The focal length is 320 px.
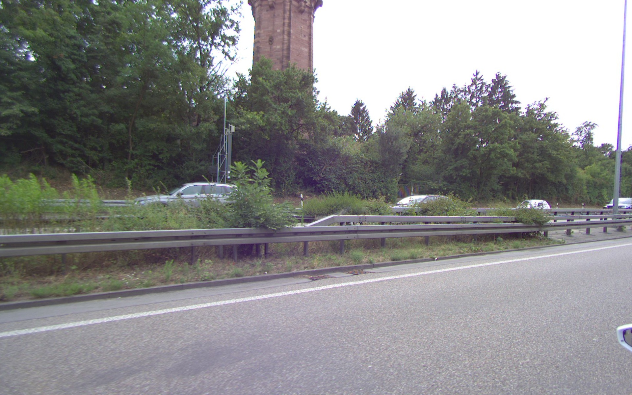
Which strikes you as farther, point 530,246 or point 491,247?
point 530,246

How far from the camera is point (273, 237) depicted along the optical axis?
22.0ft

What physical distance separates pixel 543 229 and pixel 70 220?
14.9 metres

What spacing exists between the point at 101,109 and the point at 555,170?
2030 inches

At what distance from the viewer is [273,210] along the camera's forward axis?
6425 millimetres

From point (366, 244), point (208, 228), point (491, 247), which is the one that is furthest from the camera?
point (491, 247)

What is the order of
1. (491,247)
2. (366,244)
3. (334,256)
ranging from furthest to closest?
1. (491,247)
2. (366,244)
3. (334,256)

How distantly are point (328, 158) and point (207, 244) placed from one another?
2300 centimetres

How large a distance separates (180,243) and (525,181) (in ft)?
168

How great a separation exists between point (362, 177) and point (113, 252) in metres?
25.0

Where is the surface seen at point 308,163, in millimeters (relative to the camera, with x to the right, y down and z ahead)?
(-805, -2902, 27015)

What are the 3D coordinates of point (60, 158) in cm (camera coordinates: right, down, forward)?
(-1548, -240, 1947)

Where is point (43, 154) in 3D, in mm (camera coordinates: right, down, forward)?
(-16658, -2648, 19671)

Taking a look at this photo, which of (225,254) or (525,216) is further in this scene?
(525,216)

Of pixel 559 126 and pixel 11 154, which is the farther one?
pixel 559 126

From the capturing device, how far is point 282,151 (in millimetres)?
26214

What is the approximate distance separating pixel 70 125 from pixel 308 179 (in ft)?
56.1

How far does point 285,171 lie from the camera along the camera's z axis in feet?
86.6

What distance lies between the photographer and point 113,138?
2182 centimetres

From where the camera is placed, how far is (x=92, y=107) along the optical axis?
20.0 meters

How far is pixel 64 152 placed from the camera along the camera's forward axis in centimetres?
1996

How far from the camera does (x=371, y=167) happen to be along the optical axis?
30.5m

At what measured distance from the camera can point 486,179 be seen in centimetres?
3996
